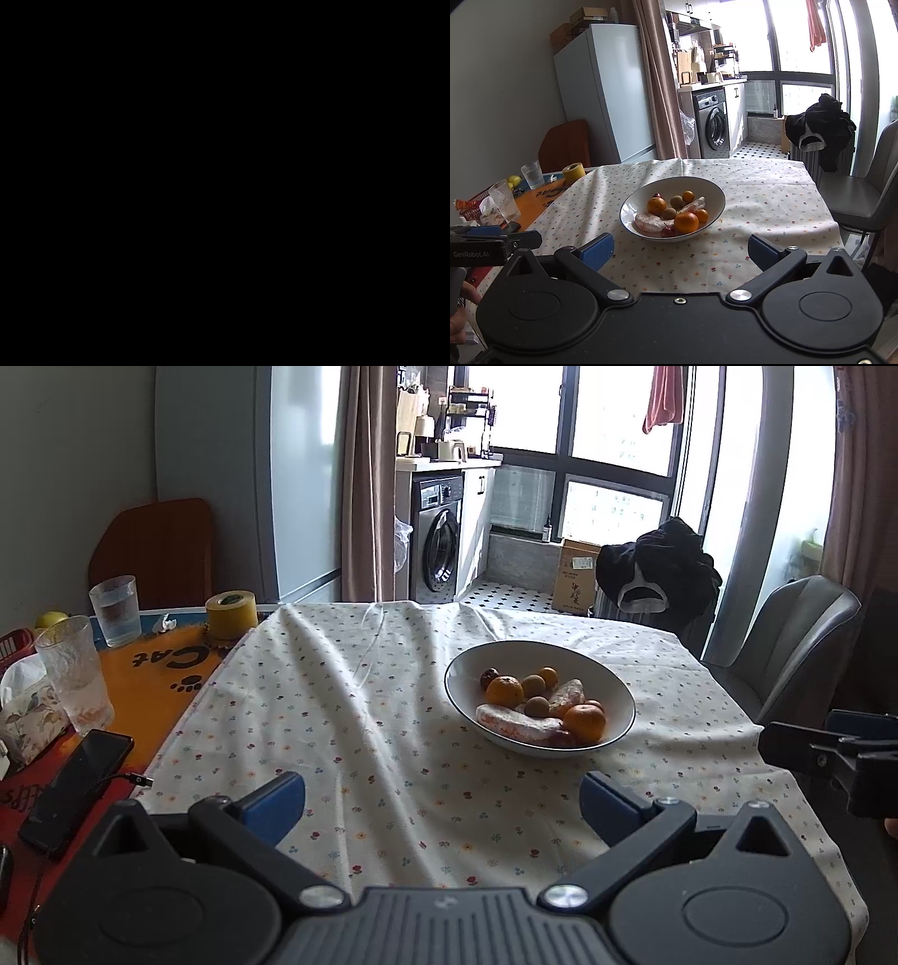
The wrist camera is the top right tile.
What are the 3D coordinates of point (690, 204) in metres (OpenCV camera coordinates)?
(0.020, 0.039, 0.411)

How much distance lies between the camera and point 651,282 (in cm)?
28.6

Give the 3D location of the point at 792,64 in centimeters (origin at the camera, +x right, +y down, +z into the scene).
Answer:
(142.4, -153.1, 203.6)

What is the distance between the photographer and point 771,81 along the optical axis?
7.682ft

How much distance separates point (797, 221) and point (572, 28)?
4.886 ft

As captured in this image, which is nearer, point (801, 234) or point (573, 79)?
point (801, 234)

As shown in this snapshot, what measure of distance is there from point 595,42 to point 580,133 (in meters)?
0.560

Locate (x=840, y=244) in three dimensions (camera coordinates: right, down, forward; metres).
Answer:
(0.273, 0.100, 0.266)

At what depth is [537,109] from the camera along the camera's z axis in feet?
3.706

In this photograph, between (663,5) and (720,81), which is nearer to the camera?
(663,5)

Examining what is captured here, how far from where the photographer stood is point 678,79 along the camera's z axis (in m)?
1.634

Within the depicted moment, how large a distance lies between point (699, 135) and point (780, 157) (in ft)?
3.548

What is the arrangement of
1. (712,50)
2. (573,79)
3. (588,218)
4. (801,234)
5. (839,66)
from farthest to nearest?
1. (712,50)
2. (839,66)
3. (573,79)
4. (588,218)
5. (801,234)

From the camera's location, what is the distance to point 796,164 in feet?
1.761

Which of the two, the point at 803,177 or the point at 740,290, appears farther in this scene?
the point at 803,177

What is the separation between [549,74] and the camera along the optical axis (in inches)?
44.25

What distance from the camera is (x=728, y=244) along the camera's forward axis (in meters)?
0.334

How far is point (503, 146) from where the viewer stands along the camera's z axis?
38.14 inches

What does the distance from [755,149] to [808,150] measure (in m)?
1.541

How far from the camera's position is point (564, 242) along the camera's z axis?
1.267 ft

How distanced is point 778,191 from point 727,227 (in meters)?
0.162

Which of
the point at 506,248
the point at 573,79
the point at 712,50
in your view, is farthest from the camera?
the point at 712,50

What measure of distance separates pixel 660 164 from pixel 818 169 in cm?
101.7
